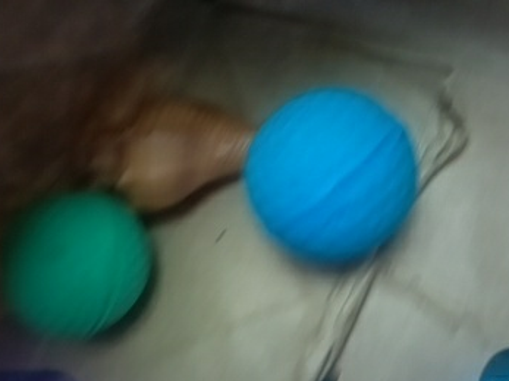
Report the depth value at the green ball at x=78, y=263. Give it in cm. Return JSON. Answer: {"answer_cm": 12}
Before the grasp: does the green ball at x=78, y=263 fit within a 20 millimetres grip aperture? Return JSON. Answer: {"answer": false}
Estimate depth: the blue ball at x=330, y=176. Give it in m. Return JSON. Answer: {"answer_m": 0.10}
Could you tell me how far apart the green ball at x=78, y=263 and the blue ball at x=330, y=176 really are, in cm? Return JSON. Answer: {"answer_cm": 7}
